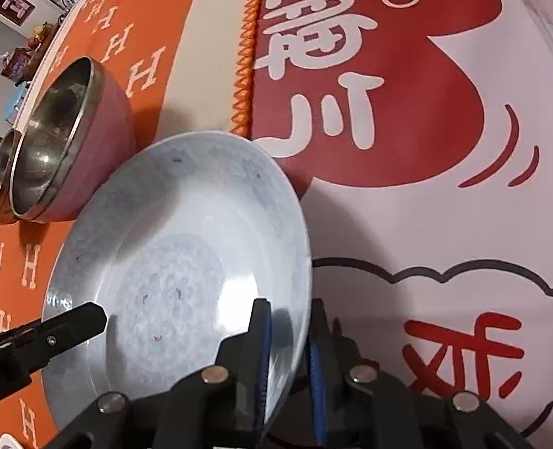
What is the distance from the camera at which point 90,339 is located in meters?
0.171

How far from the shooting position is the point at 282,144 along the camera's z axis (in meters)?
0.171

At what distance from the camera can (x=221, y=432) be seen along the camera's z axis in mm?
65

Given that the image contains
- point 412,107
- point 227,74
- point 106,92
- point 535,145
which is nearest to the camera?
point 535,145

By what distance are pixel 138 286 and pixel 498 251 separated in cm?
17.5

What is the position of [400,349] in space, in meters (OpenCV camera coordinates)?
(0.049, 0.050, 0.120)

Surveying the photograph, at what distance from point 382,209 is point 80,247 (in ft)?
0.578

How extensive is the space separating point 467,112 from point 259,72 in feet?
0.407

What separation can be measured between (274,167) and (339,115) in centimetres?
5.7

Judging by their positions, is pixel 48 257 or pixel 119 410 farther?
pixel 48 257

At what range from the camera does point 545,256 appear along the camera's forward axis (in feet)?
0.332

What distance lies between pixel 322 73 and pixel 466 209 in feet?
0.347

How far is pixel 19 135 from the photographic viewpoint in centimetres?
27.3

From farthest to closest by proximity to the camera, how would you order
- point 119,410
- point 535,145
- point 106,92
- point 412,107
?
point 106,92 > point 412,107 > point 535,145 > point 119,410

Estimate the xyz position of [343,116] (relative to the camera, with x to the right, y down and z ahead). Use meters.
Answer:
(0.033, -0.054, 0.159)

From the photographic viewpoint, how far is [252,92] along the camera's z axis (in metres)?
0.193

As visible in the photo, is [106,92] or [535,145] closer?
[535,145]

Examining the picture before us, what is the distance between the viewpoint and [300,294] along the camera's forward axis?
0.103m

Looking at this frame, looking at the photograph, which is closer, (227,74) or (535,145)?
(535,145)

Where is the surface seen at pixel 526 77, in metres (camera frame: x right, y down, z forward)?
(0.120, -0.071, 0.118)

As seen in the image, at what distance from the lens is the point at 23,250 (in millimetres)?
300

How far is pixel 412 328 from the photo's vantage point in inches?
4.74

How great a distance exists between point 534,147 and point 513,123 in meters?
0.015
